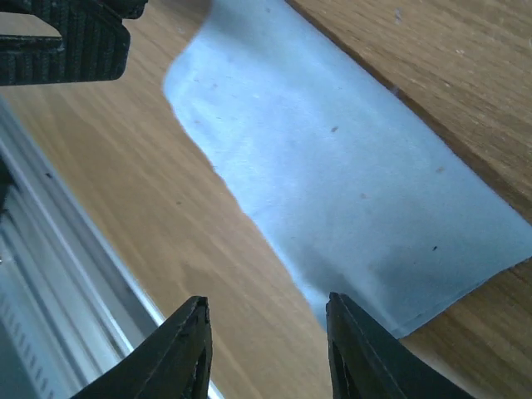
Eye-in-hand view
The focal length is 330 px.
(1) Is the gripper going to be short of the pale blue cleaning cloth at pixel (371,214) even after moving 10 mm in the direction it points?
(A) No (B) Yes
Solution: B
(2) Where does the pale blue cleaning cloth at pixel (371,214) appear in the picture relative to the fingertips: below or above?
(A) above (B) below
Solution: A
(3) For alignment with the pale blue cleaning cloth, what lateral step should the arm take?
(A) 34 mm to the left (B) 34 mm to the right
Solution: B
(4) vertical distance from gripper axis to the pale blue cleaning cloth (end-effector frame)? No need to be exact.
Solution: 20 mm up
